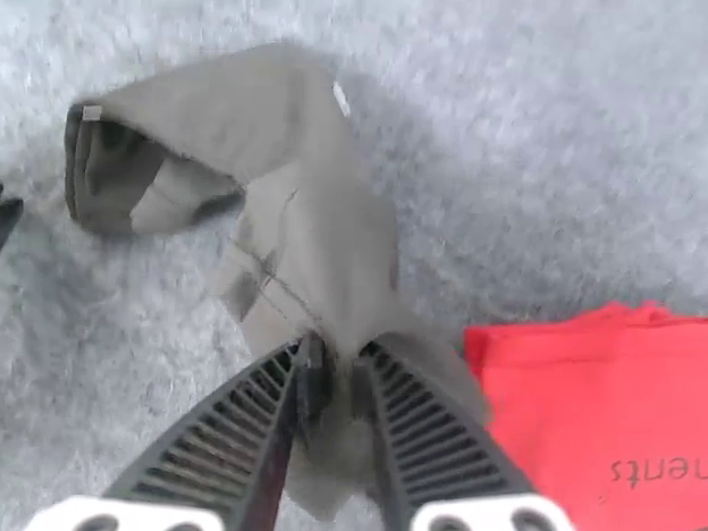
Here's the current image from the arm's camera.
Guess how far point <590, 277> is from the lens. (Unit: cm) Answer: ~31.3 cm
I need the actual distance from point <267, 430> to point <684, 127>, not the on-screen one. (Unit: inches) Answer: ~13.5 in
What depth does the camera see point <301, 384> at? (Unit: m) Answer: ~0.118 m
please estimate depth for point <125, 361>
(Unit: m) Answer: ~0.284 m
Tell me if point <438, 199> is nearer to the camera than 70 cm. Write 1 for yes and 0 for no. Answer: 1
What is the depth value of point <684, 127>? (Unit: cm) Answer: ~32.4 cm
